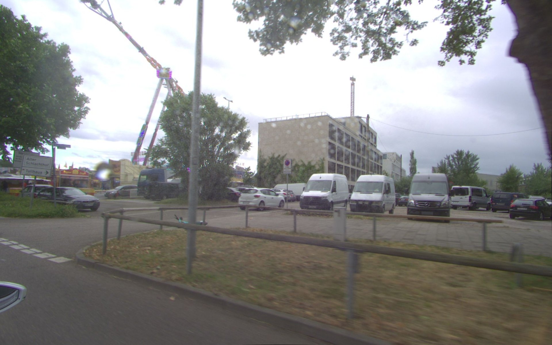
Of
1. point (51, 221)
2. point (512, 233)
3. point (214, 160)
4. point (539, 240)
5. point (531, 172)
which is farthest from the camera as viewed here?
point (531, 172)

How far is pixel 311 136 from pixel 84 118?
35.4 m

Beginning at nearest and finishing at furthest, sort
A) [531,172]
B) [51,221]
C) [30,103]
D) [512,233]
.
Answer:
[512,233], [51,221], [30,103], [531,172]

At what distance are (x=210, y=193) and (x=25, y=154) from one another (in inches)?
508

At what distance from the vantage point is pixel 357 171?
219ft

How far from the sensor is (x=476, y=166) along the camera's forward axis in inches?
1974

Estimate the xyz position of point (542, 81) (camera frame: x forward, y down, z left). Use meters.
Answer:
(4.08, -1.34, -3.85)

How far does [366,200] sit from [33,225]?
49.0ft

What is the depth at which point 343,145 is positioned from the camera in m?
57.4

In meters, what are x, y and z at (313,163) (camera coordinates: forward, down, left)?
(50.18, -2.52, -6.61)

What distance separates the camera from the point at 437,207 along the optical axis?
13.8m

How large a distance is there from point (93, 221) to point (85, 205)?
6021 millimetres

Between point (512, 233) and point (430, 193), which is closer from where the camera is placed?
point (512, 233)

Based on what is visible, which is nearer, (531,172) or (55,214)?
(55,214)

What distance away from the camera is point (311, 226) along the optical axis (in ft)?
35.9

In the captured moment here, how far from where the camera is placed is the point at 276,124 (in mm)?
54467

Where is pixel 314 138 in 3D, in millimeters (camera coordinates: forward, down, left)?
(50322, -6721, -6896)

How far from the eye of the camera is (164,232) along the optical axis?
8.73m

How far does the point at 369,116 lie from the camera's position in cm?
2660

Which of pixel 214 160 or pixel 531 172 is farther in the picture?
pixel 531 172

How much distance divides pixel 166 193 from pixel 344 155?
37.8m

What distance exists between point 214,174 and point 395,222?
17.6 metres

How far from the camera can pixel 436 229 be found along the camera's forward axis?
10742mm
